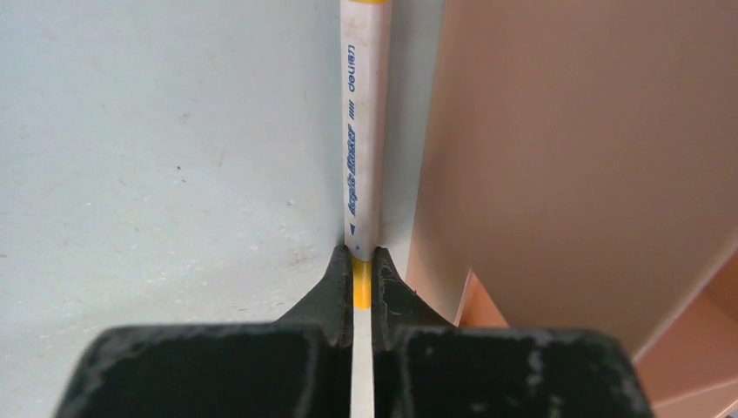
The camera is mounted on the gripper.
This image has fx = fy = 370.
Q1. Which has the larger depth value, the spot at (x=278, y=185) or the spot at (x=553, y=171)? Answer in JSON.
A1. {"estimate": "spot at (x=278, y=185)"}

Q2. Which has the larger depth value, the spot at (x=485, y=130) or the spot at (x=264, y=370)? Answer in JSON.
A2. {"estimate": "spot at (x=485, y=130)"}

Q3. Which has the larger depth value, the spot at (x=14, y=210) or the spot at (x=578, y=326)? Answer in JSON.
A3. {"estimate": "spot at (x=14, y=210)"}

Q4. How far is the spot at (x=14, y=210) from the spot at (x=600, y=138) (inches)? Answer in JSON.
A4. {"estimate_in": 5.8}

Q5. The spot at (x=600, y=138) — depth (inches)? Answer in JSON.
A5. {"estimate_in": 2.5}

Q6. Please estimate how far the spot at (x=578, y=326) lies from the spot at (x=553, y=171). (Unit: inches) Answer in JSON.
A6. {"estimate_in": 1.2}

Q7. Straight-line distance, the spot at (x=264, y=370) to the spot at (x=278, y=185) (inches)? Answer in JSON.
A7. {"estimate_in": 3.8}

